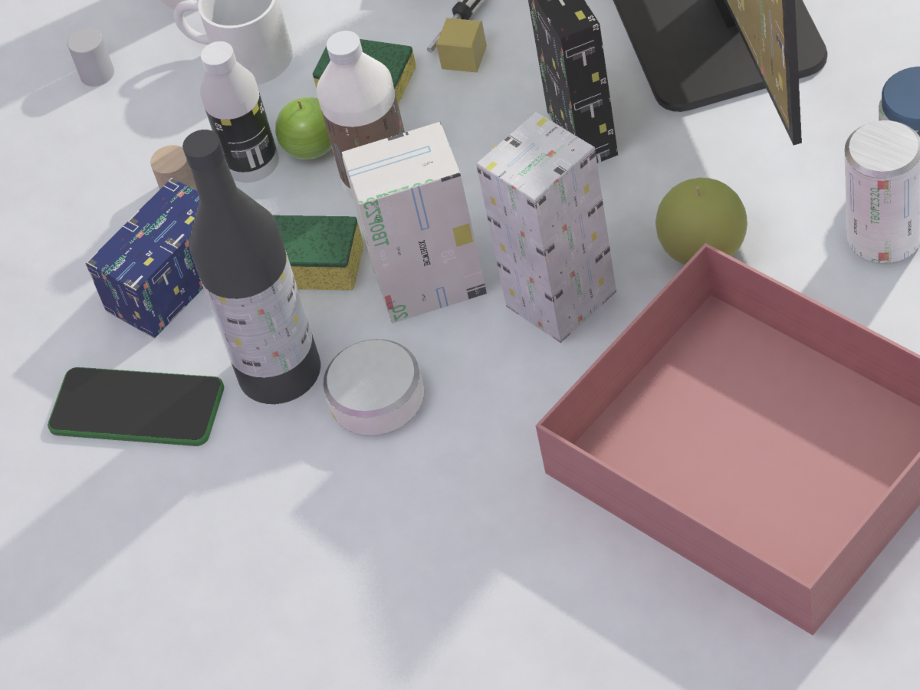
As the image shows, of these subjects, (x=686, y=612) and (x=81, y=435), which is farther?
(x=81, y=435)

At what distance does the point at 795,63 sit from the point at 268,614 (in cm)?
64.2

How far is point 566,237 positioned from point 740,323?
18.3 cm

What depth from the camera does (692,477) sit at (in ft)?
6.455

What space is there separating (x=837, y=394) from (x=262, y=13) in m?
0.732

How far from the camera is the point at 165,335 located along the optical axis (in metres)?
2.151

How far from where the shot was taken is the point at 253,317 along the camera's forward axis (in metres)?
1.986

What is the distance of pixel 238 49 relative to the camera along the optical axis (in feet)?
7.523

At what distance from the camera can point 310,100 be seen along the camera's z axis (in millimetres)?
2232

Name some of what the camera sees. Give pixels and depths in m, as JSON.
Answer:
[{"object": "cube", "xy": [461, 44], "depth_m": 2.272}, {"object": "bin", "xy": [748, 435], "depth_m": 1.985}]

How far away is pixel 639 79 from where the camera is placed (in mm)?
2260

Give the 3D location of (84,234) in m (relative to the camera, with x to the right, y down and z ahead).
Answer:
(-0.358, -0.105, 2.243)

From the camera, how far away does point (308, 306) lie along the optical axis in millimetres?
2147

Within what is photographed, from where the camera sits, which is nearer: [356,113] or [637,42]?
[356,113]

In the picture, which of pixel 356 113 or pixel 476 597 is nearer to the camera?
pixel 476 597

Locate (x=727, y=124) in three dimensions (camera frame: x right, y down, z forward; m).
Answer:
(0.251, -0.207, 2.208)

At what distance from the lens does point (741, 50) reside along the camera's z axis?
2.249 meters

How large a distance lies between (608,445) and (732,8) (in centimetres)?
44.6
